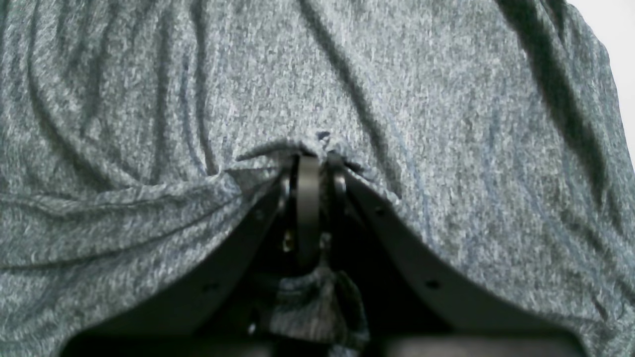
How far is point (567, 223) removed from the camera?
0.151m

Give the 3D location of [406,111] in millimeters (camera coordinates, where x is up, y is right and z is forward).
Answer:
(41, 54, 166)

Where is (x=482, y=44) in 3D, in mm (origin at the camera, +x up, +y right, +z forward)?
(90, 110, 181)

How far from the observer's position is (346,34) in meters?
0.178

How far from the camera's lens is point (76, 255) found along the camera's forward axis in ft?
0.394

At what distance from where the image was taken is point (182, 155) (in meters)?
0.149

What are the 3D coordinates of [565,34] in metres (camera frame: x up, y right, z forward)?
(0.097, 0.165, 0.179)

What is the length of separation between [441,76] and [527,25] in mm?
74

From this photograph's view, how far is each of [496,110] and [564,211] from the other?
6.9 centimetres

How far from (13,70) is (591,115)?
350 mm

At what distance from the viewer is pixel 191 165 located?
14.7 cm

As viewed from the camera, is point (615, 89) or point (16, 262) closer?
point (16, 262)

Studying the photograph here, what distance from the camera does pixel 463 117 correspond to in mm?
168

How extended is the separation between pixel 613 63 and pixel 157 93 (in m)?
0.305

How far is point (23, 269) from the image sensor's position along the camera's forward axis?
12.1 centimetres

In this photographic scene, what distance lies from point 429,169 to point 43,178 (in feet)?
0.692

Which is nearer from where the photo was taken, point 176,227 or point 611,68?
point 176,227

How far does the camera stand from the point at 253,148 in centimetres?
15.2

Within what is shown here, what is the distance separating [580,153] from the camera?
0.533 feet

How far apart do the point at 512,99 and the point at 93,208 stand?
242 millimetres
